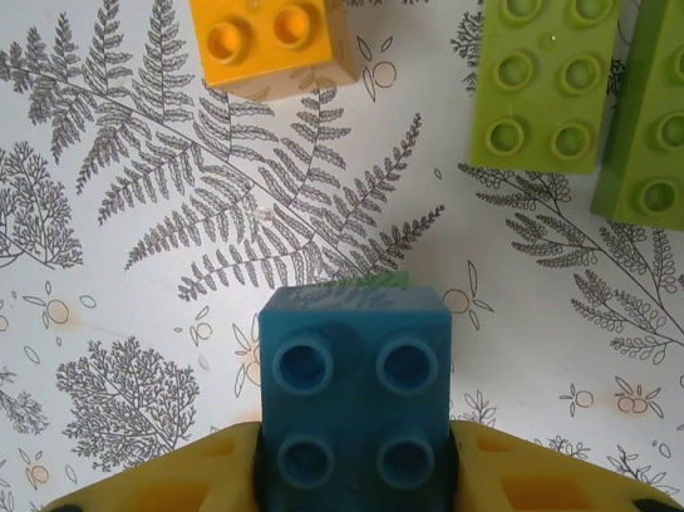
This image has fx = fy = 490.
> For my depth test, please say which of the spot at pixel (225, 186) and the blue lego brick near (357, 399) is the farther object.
The spot at pixel (225, 186)
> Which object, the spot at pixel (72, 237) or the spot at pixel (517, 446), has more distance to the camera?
The spot at pixel (72, 237)
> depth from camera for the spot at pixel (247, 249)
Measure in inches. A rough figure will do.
About 6 inches
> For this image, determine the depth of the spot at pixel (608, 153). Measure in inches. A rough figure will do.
About 5 inches
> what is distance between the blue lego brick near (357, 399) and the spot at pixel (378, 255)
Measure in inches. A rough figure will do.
About 3 inches
